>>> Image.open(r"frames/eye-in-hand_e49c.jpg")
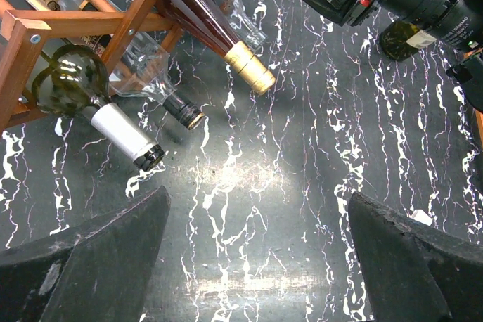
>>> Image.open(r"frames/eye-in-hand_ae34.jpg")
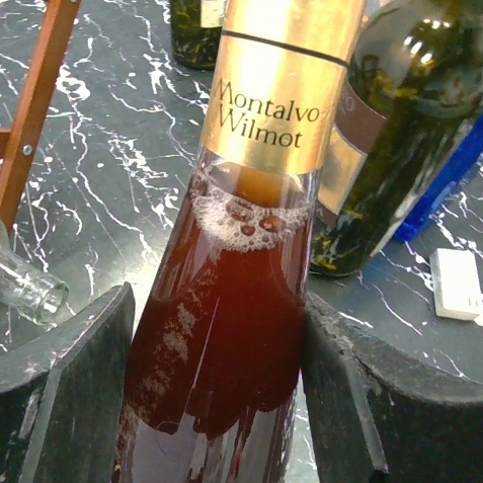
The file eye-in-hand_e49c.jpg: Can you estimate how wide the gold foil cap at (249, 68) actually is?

2.8 cm

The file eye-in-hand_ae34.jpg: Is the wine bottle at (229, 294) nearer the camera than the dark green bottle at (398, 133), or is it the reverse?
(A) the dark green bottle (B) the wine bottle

(B) the wine bottle

